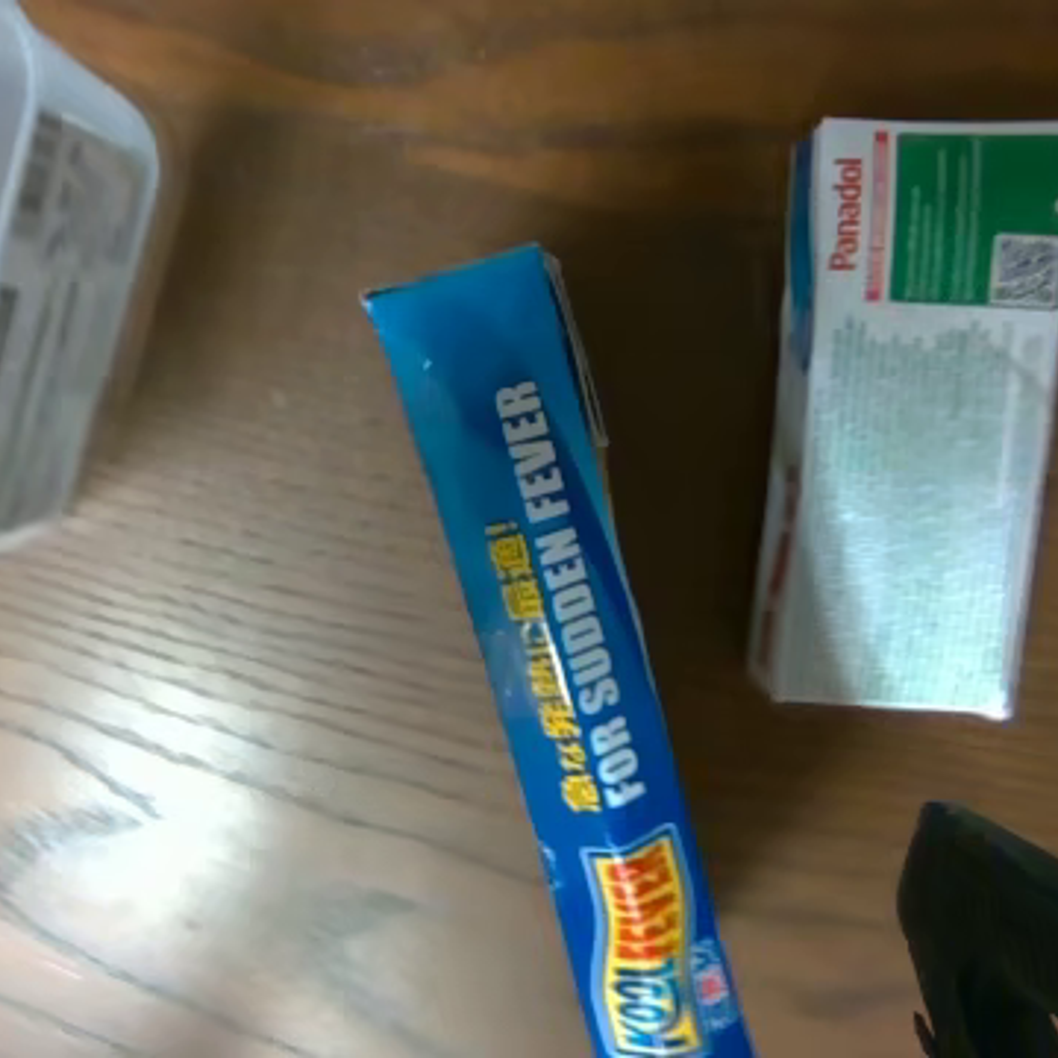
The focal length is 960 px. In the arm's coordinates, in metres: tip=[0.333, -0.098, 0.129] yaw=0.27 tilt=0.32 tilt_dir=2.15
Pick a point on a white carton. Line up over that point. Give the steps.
White carton: at (938, 207)
Going straight down, the gripper lands at: (490, 596)
Gap right in the image ~ 0.087 m
Gap up in the image ~ 0.086 m
Image right, in the arm's axes = (cos(yaw), sin(yaw)) = (cos(0.27), sin(0.27)) = (0.964, 0.267)
Image up, in the arm's axes = (-sin(yaw), cos(yaw)) = (-0.267, 0.964)
Move = gap right * image right + gap up * image up = 0.087 * (0.964, 0.267) + 0.086 * (-0.267, 0.964) = (0.061, 0.106) m
Goal = tip + move = (0.333, -0.098) + (0.061, 0.106) = (0.394, 0.008) m
Length of the move = sqrt(0.061**2 + 0.106**2) = 0.122 m
Lined up before the move (within 0.02 m)? 0.122 >= 0.02, so no
